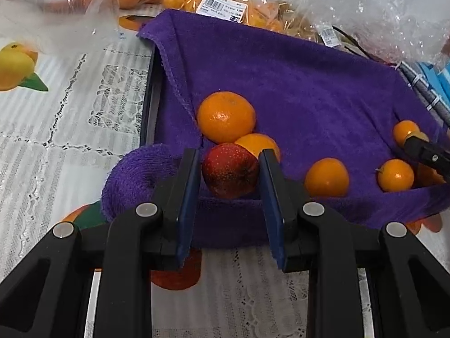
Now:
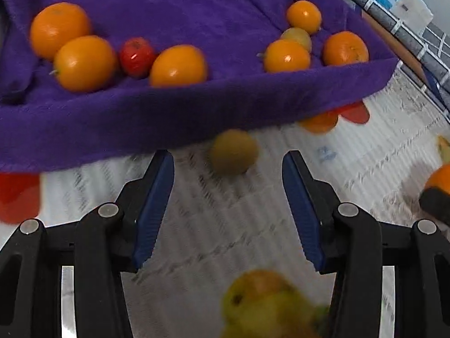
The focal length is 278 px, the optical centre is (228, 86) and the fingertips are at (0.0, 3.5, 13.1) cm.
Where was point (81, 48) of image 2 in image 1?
[257, 146]
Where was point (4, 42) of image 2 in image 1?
[159, 110]
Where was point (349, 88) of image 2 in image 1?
[434, 204]
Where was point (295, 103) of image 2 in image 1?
[399, 215]
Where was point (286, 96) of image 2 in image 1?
[395, 211]
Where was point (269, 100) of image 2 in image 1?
[384, 213]
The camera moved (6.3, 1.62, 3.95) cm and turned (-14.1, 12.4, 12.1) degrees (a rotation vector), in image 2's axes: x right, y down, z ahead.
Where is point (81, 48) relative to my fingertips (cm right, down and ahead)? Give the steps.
Match in image 1: (257, 146)
Lens distortion: too large to triangulate
Estimated depth ≈ 13.2 cm
Right of the camera ≈ -7.8 cm
Down from the camera ≈ -2.0 cm
From the fingertips = (right, down, depth) - fingertips = (-7.8, -2.0, 13.2) - (0.0, 3.5, 13.1) = (-7.8, -5.5, 0.1) cm
Between the fingers? no
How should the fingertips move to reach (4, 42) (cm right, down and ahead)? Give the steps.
Match in image 1: (159, 110)
Lens distortion: too large to triangulate
Estimated depth ≈ 14.2 cm
Right of the camera ≈ -15.3 cm
Down from the camera ≈ -3.0 cm
From the fingertips = (right, down, depth) - fingertips = (-15.3, -3.0, 14.2) - (0.0, 3.5, 13.1) = (-15.3, -6.5, 1.1) cm
Between the fingers? no
